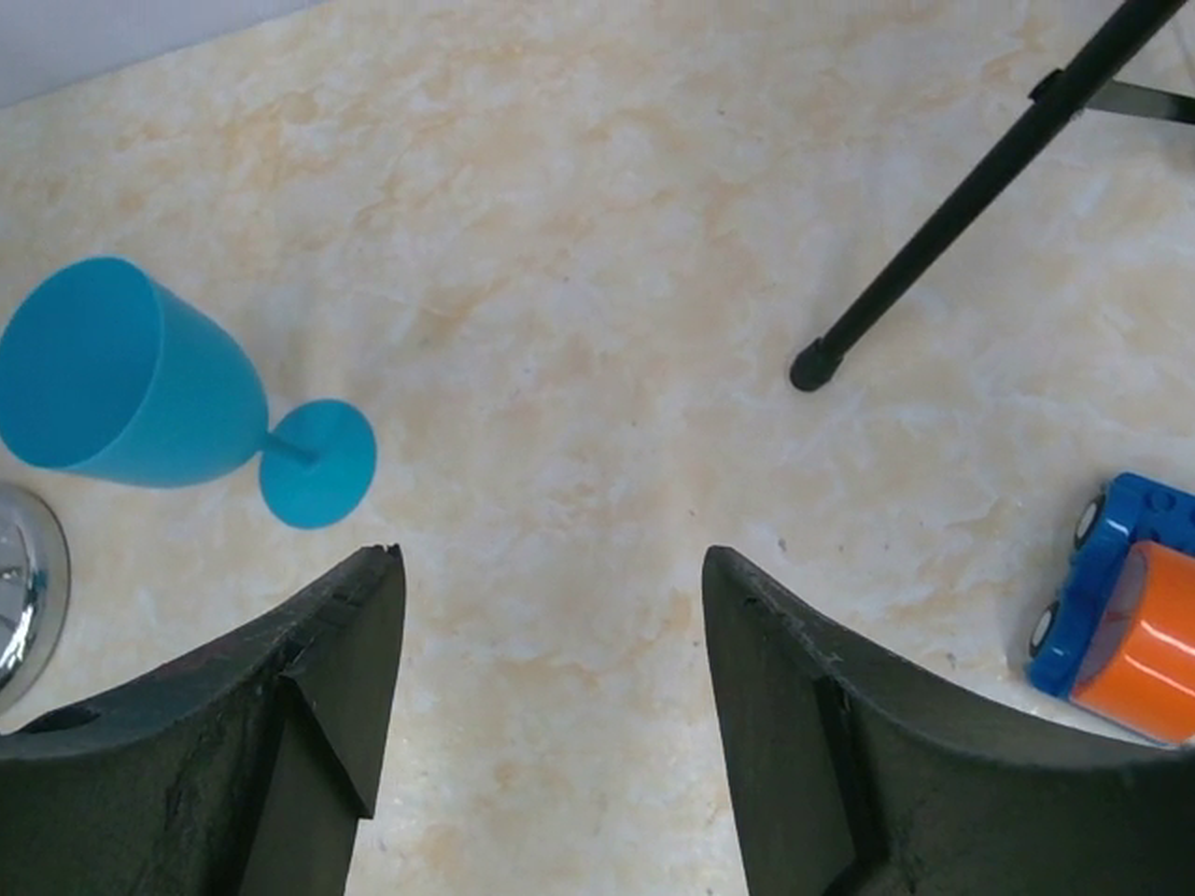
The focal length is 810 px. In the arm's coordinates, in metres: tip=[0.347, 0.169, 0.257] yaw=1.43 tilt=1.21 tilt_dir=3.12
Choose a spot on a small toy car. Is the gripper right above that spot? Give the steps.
Small toy car: at (1141, 643)
Going straight down, the gripper lands at: (717, 656)
Offset right in the image ≈ 0.146 m
Offset up in the image ≈ -0.005 m
Image right, in the arm's axes = (cos(yaw), sin(yaw)) = (cos(1.43), sin(1.43)) = (0.140, 0.990)
Image up, in the arm's axes = (-sin(yaw), cos(yaw)) = (-0.990, 0.140)
Move = offset right × image right + offset up × image up = 0.146 × (0.140, 0.990) + (-0.005) × (-0.990, 0.140) = (0.025, 0.144) m
Goal = tip + move = (0.347, 0.169) + (0.025, 0.144) = (0.372, 0.313) m
Distance to move = √(0.025² + 0.144²) = 0.146 m
Lined up (within 0.02 m)? 0.146 ≥ 0.02, so no
